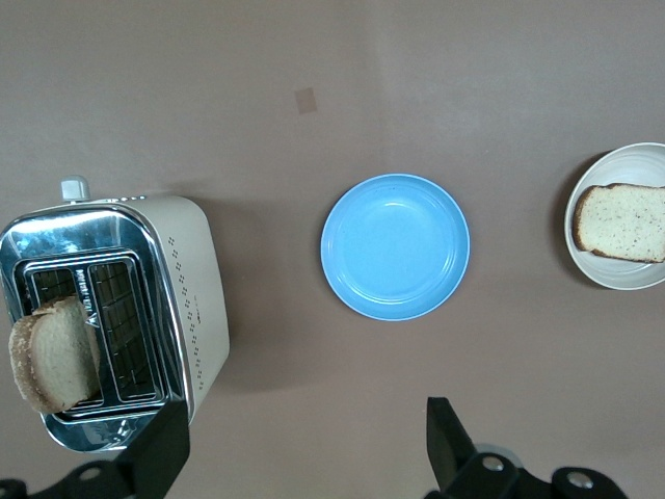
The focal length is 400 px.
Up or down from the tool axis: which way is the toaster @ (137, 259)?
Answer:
Up.
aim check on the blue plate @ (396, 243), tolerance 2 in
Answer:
Nope.
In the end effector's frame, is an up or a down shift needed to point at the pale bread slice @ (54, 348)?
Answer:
Down.
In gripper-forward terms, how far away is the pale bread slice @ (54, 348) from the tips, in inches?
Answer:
7.6 in.
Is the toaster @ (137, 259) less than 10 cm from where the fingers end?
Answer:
Nope.
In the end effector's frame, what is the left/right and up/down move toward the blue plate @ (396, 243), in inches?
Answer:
3.6 in to the right, then 1.6 in up.
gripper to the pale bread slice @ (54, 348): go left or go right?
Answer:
Left.
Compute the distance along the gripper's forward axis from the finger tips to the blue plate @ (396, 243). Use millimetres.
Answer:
392 mm.
